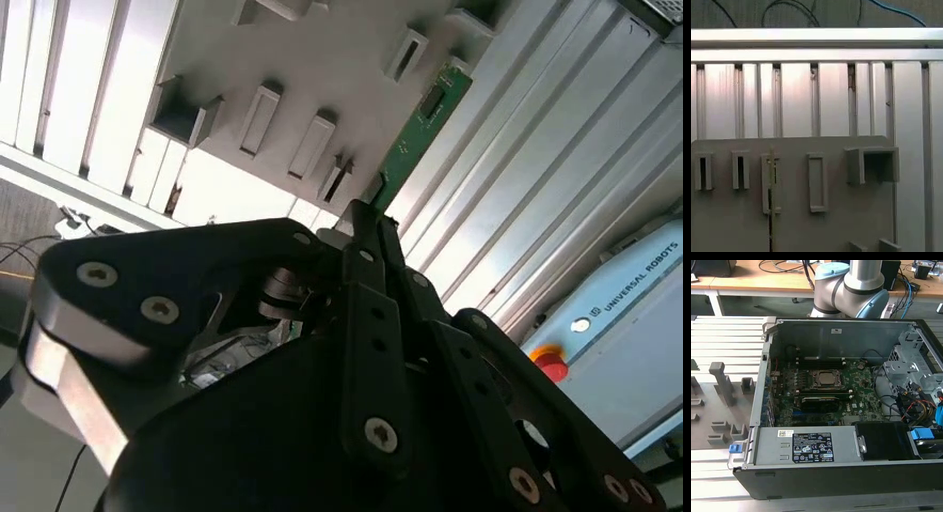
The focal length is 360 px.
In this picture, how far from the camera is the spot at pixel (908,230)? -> Approximately 389 millimeters
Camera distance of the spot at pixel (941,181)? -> Approximately 404 millimeters
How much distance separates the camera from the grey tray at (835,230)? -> Approximately 367 millimeters
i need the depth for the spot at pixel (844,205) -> Approximately 372 millimeters
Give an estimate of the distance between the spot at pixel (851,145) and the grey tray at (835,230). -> Approximately 88 millimeters
